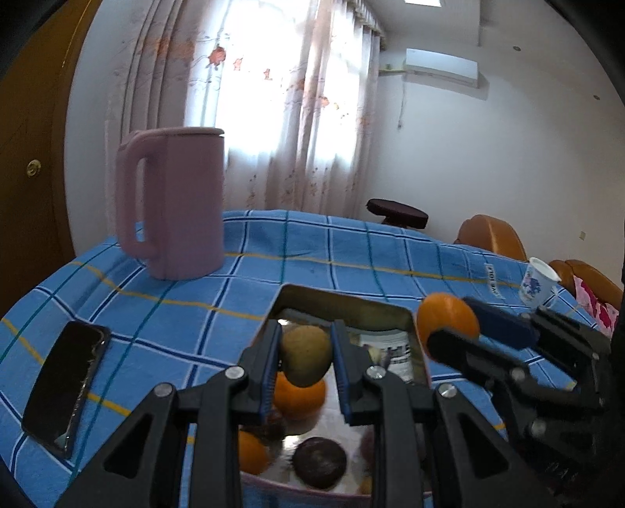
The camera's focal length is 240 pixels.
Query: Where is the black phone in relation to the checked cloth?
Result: The black phone is lying on top of the checked cloth.
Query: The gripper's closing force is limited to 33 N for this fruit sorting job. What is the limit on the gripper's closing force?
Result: 33 N
Query: So how far away from us is the kiwi located at column 306, row 356 in this picture? (Unit: millimetres)
Result: approx. 99 millimetres
Query: Estimate, in the real 3D scene, the distance from the orange located at column 300, row 396 to the spot located at column 343, row 303. (Unit: millimetres)
Result: approx. 128 millimetres
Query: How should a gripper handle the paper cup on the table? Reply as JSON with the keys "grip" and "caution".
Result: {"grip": "light hold around the sides", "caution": "avoid squeezing, as it could crumple"}
Query: Determine whether the spot located at column 343, row 303 is positioned farther from the camera than the spot at column 402, row 176. (Y/N)
Result: N
Query: Tell me the depth offset from the dark round fruit located at column 320, row 462 to the orange located at column 300, row 396. (Unit: millimetres)
Result: approx. 39 millimetres
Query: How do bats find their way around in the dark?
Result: Many bats make high-pitched sounds and listen for the echoes.
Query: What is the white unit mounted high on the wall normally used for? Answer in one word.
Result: Cooling
